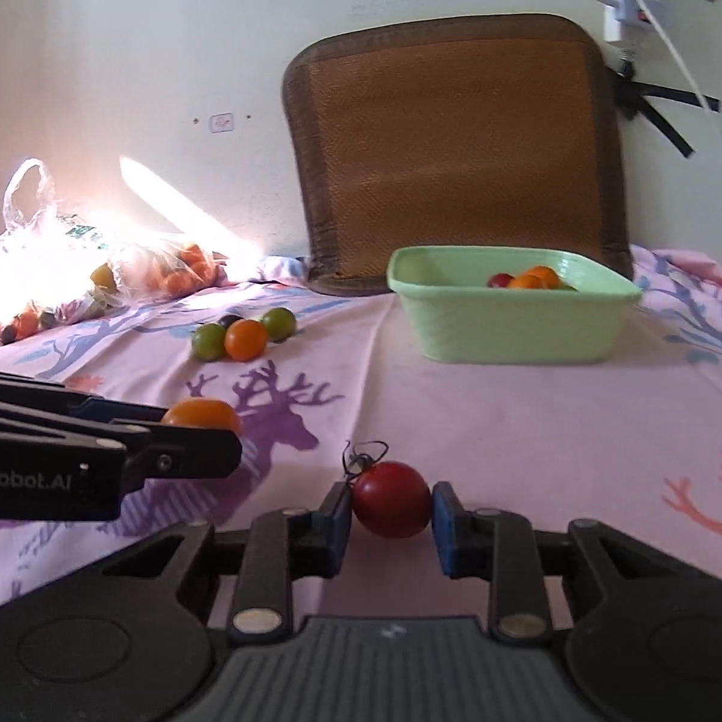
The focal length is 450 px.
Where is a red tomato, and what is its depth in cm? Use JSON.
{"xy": [392, 500], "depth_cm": 12.4}
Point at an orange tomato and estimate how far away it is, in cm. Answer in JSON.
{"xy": [202, 414], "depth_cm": 15.9}
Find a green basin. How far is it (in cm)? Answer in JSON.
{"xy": [513, 325], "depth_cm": 26.8}
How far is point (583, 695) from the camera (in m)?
0.042
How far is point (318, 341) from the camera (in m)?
0.334
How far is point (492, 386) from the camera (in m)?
0.263
